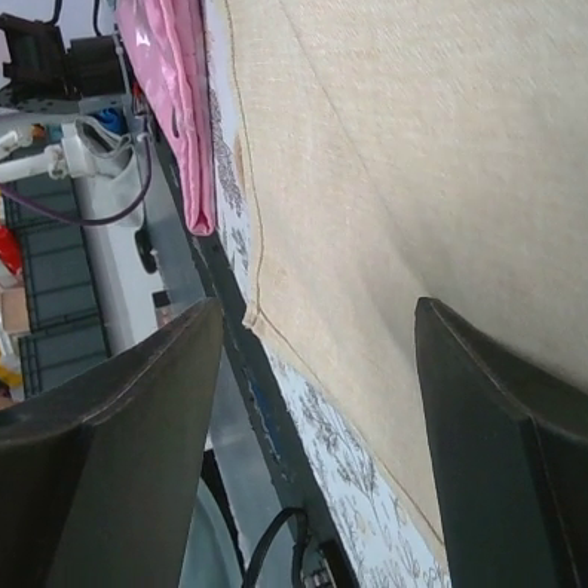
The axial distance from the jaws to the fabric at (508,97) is 0.3 inches.
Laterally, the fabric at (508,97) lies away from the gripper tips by 1.4 inches right.
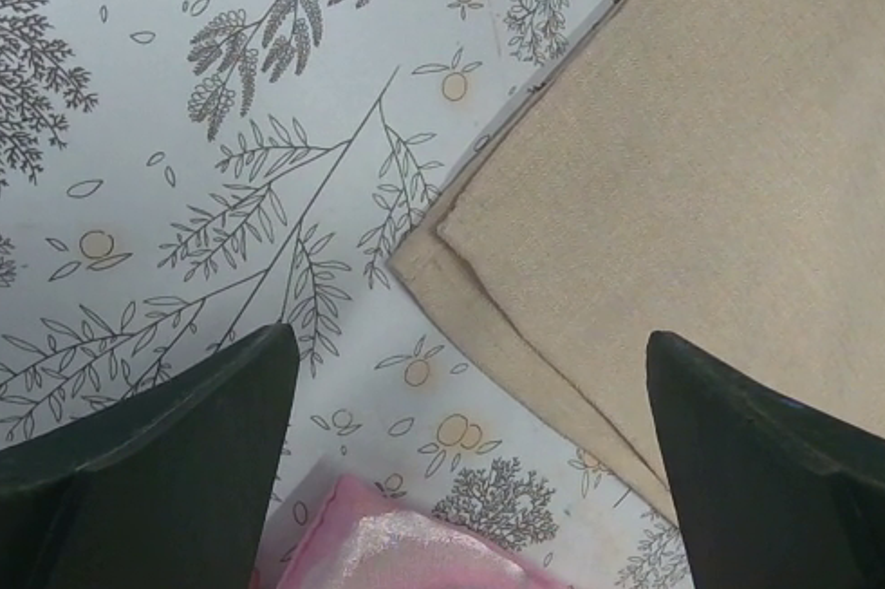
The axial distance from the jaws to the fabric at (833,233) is 4.6 inches.
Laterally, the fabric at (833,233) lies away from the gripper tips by 5.9 inches right.
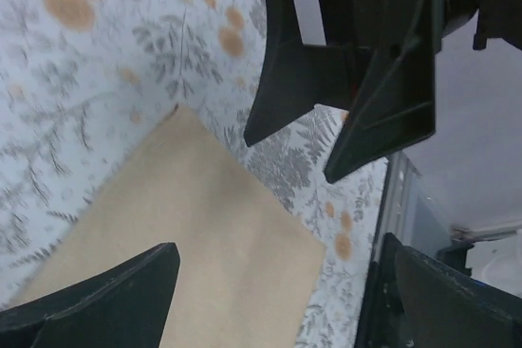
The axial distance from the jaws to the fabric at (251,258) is 5.2 inches.
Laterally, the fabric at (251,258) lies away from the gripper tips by 1.6 inches left.
